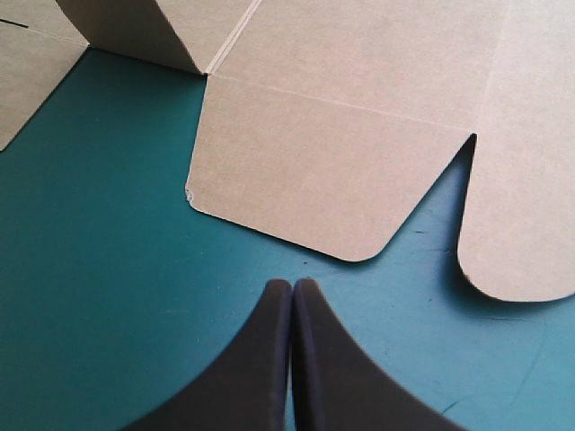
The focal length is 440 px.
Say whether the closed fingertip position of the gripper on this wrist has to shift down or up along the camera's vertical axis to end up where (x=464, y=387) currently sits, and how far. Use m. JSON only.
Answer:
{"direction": "down", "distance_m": 0.059}

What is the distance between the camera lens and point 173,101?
12.18 inches

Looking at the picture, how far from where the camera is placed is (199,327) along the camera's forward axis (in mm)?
233

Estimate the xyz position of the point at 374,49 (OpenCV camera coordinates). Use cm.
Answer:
(6.3, -10.4, 32.1)

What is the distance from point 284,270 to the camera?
24.5 cm

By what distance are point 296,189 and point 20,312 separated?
166 millimetres

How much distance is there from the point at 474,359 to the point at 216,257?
0.143m

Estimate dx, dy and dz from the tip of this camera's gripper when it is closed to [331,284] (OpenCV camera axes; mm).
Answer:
(23, 16, 118)

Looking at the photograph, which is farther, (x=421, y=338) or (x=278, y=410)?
(x=421, y=338)

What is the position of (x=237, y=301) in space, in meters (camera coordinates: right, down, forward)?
(-0.026, 0.057, 0.238)

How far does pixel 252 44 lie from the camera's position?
13.02 inches

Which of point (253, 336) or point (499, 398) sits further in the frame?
point (499, 398)

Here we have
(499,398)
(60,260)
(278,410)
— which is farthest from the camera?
(60,260)

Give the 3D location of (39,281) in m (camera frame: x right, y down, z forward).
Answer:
(-0.138, 0.049, 0.250)

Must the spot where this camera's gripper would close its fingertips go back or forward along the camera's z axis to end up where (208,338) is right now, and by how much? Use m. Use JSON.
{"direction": "forward", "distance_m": 0.107}

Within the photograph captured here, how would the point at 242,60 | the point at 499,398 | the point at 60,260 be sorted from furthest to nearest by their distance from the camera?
the point at 242,60 → the point at 60,260 → the point at 499,398

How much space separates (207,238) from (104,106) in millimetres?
130

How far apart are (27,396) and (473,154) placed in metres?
0.276

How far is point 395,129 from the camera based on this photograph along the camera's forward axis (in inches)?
11.23

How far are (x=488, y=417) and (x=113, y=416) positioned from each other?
176 mm

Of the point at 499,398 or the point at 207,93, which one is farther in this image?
the point at 207,93

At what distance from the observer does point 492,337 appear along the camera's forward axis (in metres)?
0.223

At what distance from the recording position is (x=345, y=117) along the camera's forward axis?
293 mm

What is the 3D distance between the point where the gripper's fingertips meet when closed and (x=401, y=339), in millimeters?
123

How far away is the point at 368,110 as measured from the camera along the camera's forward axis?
0.294m

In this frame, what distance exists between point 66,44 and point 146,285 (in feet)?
0.697

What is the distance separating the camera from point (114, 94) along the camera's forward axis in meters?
0.315
